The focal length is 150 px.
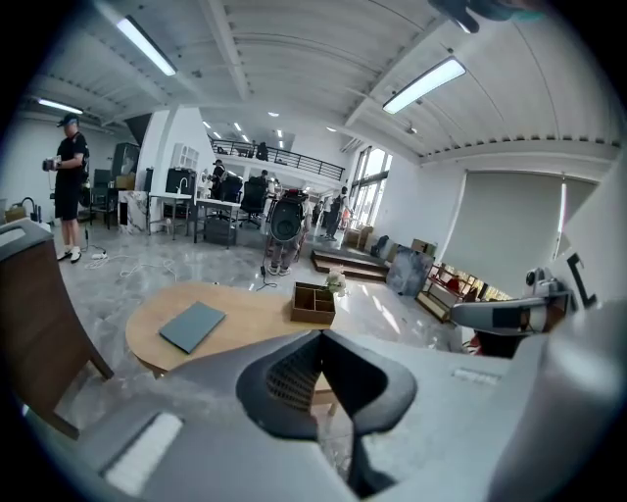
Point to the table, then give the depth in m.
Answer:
(235,315), 0.539 m

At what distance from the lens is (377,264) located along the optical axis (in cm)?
305.1

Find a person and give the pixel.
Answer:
(70, 186)

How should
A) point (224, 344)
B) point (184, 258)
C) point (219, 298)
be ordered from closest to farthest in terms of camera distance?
point (224, 344)
point (219, 298)
point (184, 258)

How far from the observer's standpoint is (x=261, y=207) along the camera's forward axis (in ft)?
10.152

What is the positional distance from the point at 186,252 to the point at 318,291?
7.357ft

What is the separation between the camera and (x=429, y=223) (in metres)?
2.388

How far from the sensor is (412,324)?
150.6 cm

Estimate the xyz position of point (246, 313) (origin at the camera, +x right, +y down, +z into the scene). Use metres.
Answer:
(-0.299, 0.247, 0.570)

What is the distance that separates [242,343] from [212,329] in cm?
12.4

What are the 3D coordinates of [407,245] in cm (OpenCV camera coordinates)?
(191.0, -20.5, 285.5)

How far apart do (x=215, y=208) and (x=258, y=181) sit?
1320 mm

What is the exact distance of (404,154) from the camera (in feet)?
7.844

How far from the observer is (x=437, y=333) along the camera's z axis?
1361 millimetres

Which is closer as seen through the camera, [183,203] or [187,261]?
[187,261]

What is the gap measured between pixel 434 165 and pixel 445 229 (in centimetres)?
141.1

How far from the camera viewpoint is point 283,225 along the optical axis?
5.088 ft

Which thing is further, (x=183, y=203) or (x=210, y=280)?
(x=183, y=203)

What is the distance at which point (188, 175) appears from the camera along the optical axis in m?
2.217
